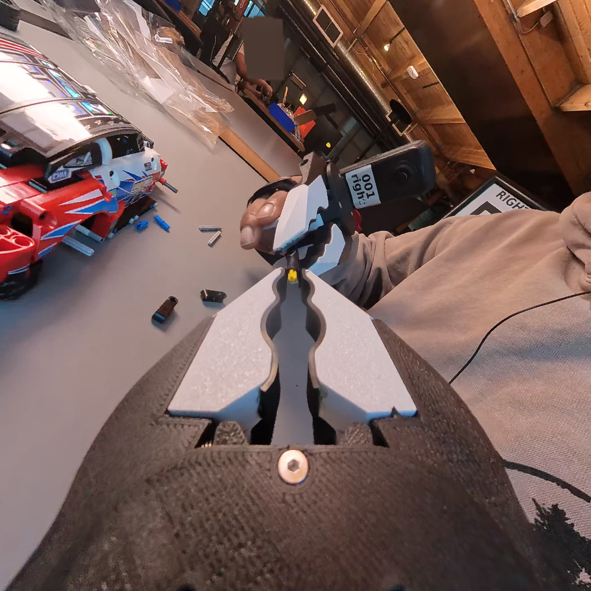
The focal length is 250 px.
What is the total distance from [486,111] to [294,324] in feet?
15.929

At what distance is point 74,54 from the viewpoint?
0.362 m

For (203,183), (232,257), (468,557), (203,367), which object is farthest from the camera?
(203,183)

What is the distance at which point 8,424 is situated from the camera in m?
0.099

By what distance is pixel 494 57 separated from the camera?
2.934 meters

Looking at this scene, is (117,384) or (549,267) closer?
(117,384)

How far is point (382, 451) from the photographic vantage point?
0.174 ft

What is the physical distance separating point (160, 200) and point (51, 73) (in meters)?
0.127

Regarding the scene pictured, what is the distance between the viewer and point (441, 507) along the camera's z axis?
0.045 metres

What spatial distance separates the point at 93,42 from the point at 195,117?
167 millimetres

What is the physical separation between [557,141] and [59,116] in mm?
5122

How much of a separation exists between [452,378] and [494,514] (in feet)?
0.682

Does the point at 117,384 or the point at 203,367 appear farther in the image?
the point at 117,384

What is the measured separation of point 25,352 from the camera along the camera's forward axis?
0.117 m

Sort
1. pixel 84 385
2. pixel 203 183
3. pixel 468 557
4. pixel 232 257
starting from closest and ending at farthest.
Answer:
pixel 468 557 → pixel 84 385 → pixel 232 257 → pixel 203 183

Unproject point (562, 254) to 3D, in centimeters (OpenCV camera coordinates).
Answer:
(26.0, -4.1, 24.6)

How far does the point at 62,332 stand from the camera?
0.132 m

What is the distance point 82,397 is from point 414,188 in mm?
282

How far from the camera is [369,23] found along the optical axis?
4.786 metres

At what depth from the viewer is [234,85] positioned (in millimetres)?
2441

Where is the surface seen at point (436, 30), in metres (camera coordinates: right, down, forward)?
(1.721, -3.266, 3.076)

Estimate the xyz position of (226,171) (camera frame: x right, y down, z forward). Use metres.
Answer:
(-0.137, -0.247, 0.496)

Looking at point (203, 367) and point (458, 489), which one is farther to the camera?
point (203, 367)
